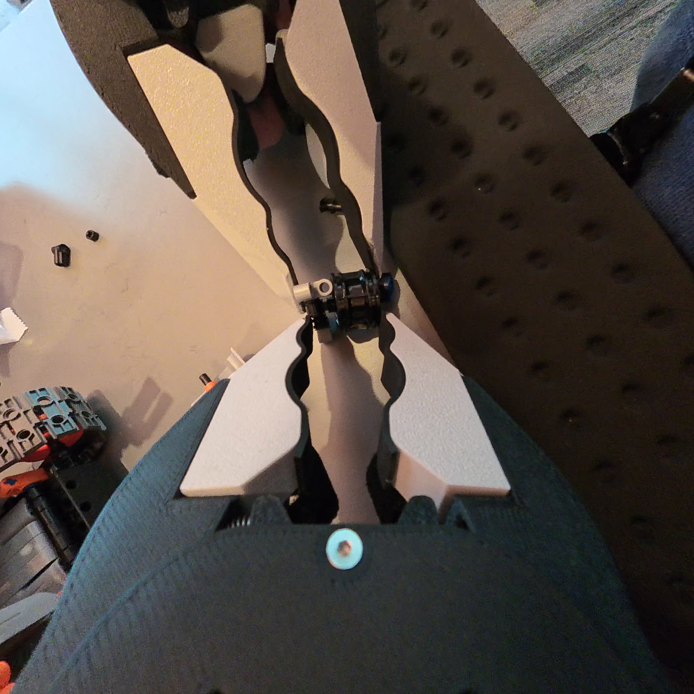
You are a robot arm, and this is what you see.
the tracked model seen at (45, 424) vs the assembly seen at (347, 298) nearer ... the assembly
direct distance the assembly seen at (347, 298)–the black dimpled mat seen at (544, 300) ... 3.4 inches
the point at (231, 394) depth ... 3.4 inches
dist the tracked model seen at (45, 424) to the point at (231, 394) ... 6.3 inches
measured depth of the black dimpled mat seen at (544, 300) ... 4.9 inches
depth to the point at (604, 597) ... 1.8 inches
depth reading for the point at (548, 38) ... 46.0 inches
